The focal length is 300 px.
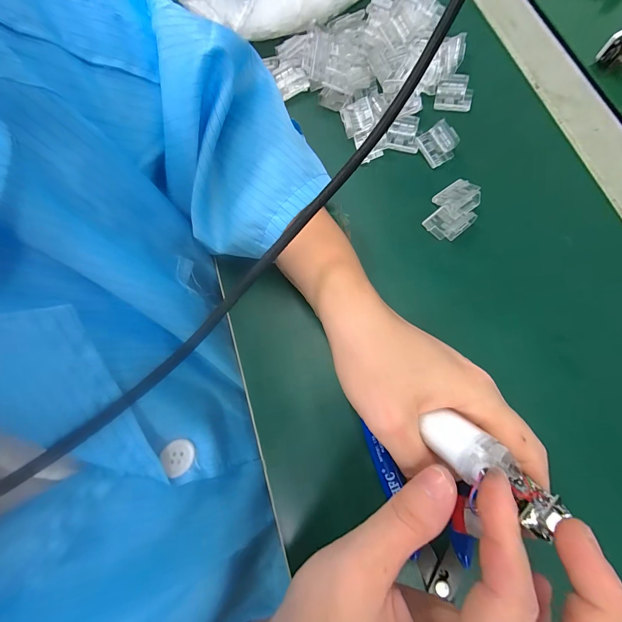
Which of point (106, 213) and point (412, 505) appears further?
point (106, 213)

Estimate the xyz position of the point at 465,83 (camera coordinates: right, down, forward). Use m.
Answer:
(0.128, -0.189, 0.246)

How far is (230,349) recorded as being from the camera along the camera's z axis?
9.32 inches

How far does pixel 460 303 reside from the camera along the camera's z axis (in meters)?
0.208

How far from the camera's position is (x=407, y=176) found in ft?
0.793

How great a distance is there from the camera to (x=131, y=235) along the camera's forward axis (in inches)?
6.43

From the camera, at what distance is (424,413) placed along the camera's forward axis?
14.4cm

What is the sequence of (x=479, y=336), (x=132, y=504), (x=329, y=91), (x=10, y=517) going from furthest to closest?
(x=329, y=91), (x=479, y=336), (x=132, y=504), (x=10, y=517)

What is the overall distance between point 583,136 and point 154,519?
391mm

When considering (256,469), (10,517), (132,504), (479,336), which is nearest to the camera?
(10,517)

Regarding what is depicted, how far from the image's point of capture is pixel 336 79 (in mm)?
256

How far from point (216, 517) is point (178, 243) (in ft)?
0.581

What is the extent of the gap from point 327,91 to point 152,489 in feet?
1.059

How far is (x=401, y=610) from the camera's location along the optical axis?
0.111m

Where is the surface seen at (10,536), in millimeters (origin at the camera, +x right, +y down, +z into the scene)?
(-119, 89, 117)

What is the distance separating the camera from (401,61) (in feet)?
0.831

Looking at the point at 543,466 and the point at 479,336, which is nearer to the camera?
the point at 543,466

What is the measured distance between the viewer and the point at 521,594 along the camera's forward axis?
97mm

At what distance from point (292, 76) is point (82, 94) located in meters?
0.195

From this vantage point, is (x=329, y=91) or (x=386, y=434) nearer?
(x=386, y=434)

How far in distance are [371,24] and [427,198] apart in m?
0.171

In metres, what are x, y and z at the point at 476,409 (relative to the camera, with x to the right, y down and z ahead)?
(0.077, 0.046, 0.137)

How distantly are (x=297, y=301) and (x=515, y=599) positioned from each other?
180 mm
